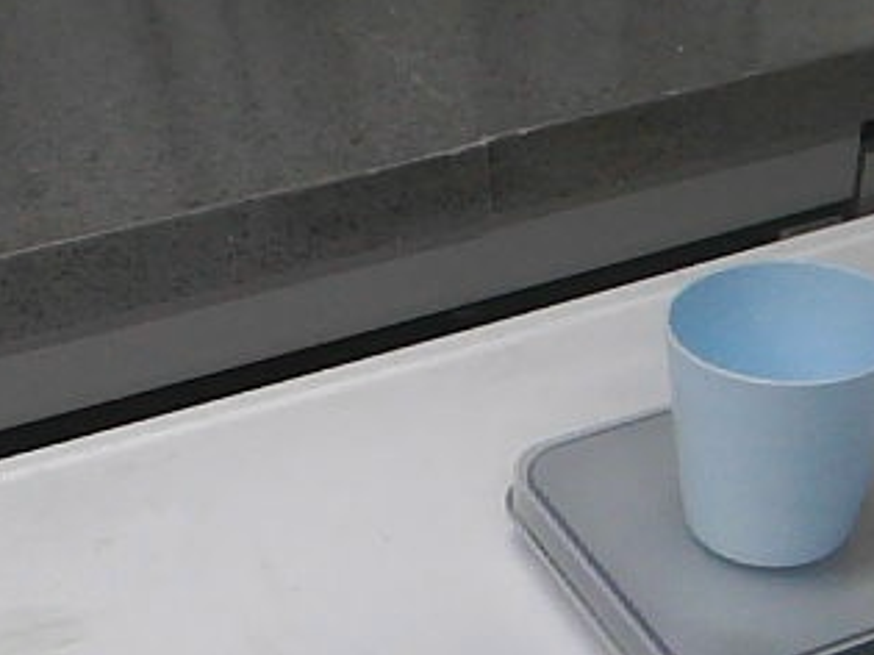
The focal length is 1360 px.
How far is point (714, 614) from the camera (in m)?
0.446
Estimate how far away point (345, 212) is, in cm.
60.5
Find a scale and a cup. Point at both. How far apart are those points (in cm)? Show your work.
Scale: pixel (830, 628), depth ≈ 43.7 cm
Cup: pixel (786, 417), depth ≈ 40.9 cm
Gap across the image ≈ 6.9 cm
Depth gap = 43.7 − 40.9 = 2.8 cm
Straight-line distance = √(gap across the image² + depth gap²) = √(6.9² + 2.8²) = 7.4 cm
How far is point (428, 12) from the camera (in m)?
0.759
